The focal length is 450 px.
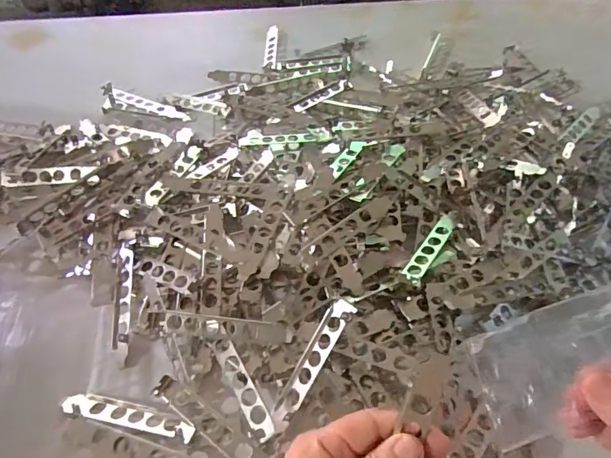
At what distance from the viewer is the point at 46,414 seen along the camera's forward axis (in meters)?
0.359

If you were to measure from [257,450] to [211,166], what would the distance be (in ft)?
1.005

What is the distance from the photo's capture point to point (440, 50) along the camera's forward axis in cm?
70.3

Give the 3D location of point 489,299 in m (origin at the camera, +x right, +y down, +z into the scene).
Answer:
(0.166, 0.064, 0.406)

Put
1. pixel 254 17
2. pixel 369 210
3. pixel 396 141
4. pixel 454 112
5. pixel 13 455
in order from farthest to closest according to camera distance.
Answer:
pixel 254 17, pixel 454 112, pixel 396 141, pixel 369 210, pixel 13 455

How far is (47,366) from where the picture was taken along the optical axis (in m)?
0.382

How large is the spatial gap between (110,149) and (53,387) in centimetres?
26.6

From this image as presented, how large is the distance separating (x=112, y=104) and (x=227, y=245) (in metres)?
0.317

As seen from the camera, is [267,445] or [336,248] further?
[336,248]

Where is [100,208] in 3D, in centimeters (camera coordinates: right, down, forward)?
(-21.9, -2.2, 47.9)

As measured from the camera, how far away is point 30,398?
14.25 inches

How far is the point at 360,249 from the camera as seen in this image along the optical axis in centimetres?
41.5

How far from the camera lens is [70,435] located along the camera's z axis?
0.356 metres

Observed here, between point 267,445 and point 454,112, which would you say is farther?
point 454,112

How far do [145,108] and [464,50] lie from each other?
0.488 metres

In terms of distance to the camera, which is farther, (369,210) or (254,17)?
(254,17)

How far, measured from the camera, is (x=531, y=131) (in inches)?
20.94

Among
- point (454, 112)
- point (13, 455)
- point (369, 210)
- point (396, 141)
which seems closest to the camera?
point (13, 455)

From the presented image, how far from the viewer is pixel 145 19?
0.740 m

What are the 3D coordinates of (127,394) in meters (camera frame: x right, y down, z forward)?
(-0.150, 0.139, 0.378)

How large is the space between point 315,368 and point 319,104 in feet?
1.181

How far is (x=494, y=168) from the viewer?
1.643ft

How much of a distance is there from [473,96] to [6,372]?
0.604 metres
